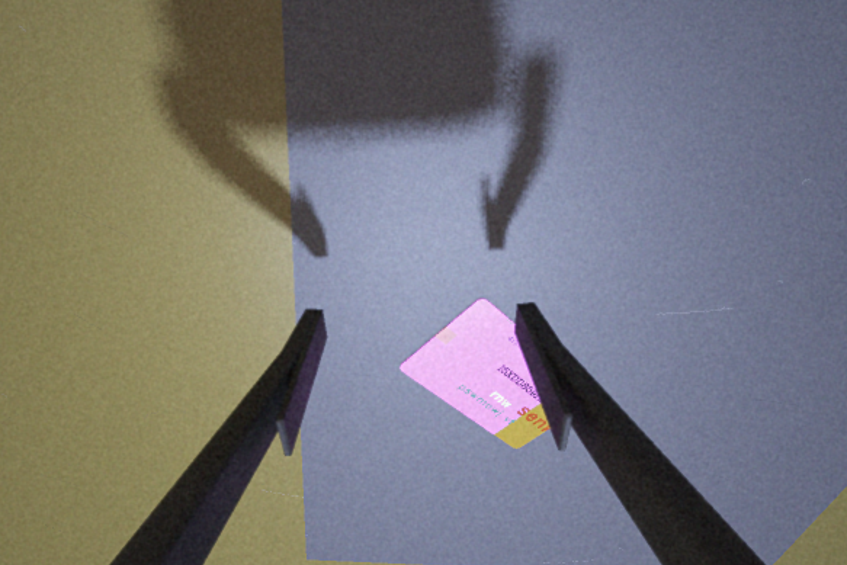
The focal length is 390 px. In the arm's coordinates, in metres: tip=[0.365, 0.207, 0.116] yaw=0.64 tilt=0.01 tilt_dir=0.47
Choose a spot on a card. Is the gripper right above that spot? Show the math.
Card: pixel (481, 374)
Spot straight below the gripper: (416, 269)
Gap right in the image ≈ 0.029 m
Gap up in the image ≈ -0.058 m
Image right, in the arm's axes = (cos(yaw), sin(yaw)) = (cos(0.64), sin(0.64)) = (0.802, 0.597)
Image up, in the arm's axes = (-sin(yaw), cos(yaw)) = (-0.597, 0.802)
Move = gap right × image right + gap up × image up = 0.029 × (0.802, 0.597) + (-0.058) × (-0.597, 0.802) = (0.058, -0.029) m
Goal = tip + move = (0.365, 0.207) + (0.058, -0.029) = (0.423, 0.178) m
Distance to move = √(0.058² + (-0.029)²) = 0.065 m
Lined up (within 0.02 m)? 0.065 ≥ 0.02, so no
